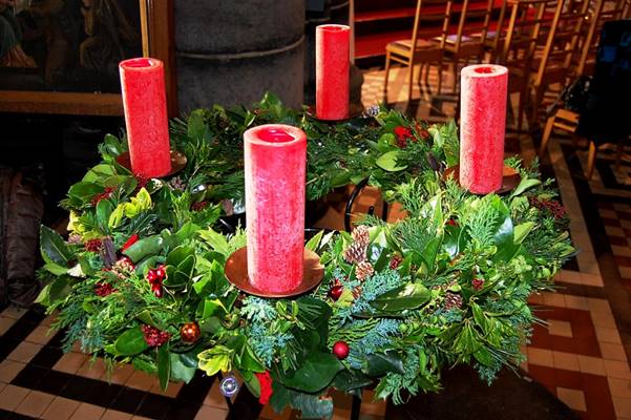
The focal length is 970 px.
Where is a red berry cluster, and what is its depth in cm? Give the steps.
Location: (549, 207)
Opposite edges: (529, 198), (565, 213)
Size in pixels = sqrt((565 - 529)^2 + (213 - 198)^2) = 39 px
Physical size: about 6.0 cm
Depth = focal length * physical size / size in pixels = 970 * 6.0 / 39 = 149.2 cm
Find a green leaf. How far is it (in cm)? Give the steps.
Location: (315, 373)
Opposite edges: (289, 386), (338, 360)
Size in pixels = sqrt((338 - 289)^2 + (386 - 360)^2) = 55 px
Physical size: about 7.1 cm
Depth = focal length * physical size / size in pixels = 970 * 7.1 / 55 = 125.2 cm
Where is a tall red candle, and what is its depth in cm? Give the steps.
Location: (275, 206)
Opposite edges: (275, 124), (275, 292)
Size in pixels = 292 - 124 = 168 px
Physical size: about 19.0 cm
Depth = focal length * physical size / size in pixels = 970 * 19.0 / 168 = 109.7 cm
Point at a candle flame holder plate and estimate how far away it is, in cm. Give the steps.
Location: (247, 287)
Opposite edges: (226, 273), (323, 275)
Size in pixels = sqrt((323 - 226)^2 + (275 - 273)^2) = 97 px
Physical size: about 12.1 cm
Depth = focal length * physical size / size in pixels = 970 * 12.1 / 97 = 121.0 cm
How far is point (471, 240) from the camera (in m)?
1.35
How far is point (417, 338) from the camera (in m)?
1.27
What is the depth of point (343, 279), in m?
1.29
